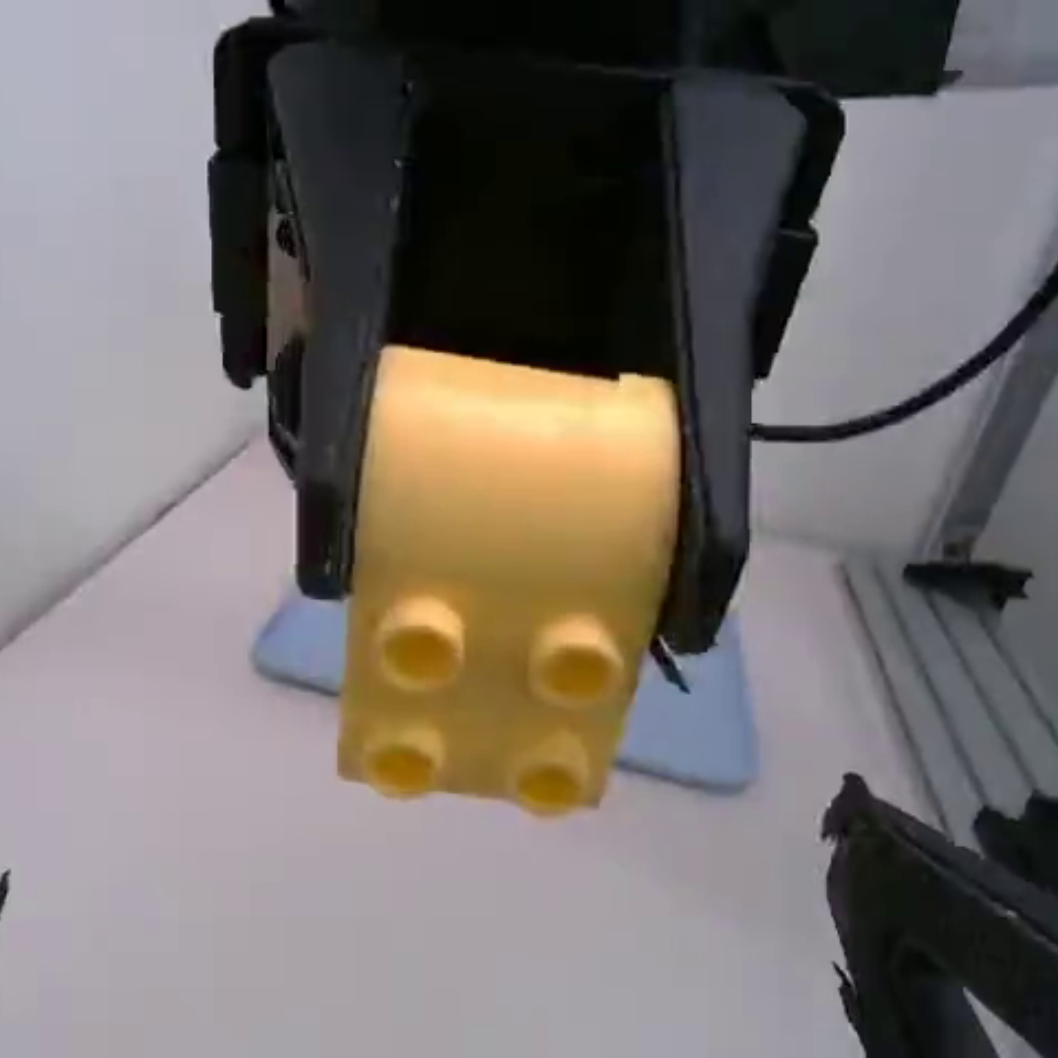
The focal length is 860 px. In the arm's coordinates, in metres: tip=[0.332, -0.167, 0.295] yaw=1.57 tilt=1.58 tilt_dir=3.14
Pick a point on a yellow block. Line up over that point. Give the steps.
Yellow block: at (519, 486)
Where the gripper would land: (413, 849)
Error right in the picture ≈ 0.007 m
Error up in the picture ≈ 0.007 m
Picture right, in the arm's axes = (cos(yaw), sin(yaw)) = (cos(1.57), sin(1.57)) = (0.001, 1.000)
Picture up, in the arm's axes = (-sin(yaw), cos(yaw)) = (-1.000, 0.001)
Move = error right × picture right + error up × picture up = 0.007 × (0.001, 1.000) + 0.007 × (-1.000, 0.001) = (-0.007, 0.007) m
New position = tip + move = (0.332, -0.167) + (-0.007, 0.007) = (0.325, -0.160) m
Length of the move = √((-0.007)² + 0.007²) = 0.010 m
Lined up before the move (within 0.02 m)? 0.010 < 0.02, so yes
